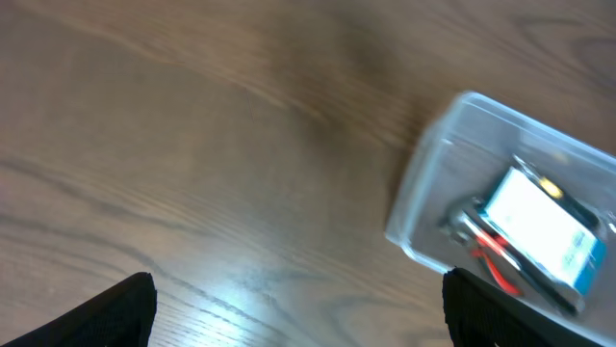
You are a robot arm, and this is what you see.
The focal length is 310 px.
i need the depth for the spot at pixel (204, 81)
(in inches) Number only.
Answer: 15.6
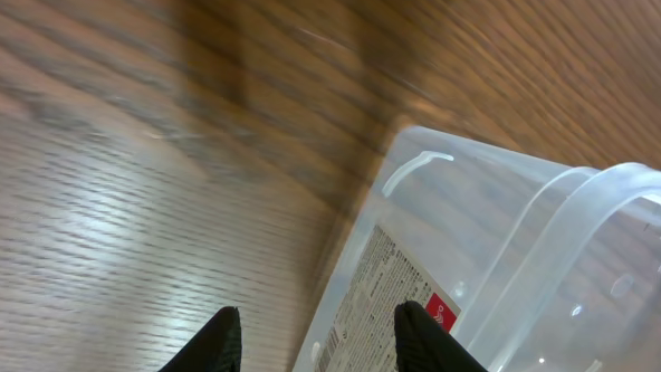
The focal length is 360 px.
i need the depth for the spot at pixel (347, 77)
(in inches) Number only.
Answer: 5.8
